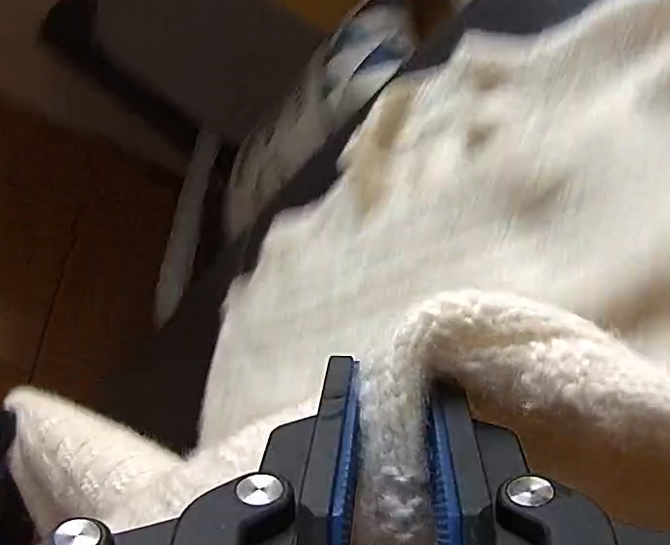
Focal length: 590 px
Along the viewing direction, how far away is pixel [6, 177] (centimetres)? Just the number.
150.6
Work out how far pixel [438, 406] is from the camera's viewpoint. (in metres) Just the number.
0.106
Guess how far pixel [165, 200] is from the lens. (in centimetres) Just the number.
177.5
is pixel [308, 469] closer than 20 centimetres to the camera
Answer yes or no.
Yes.
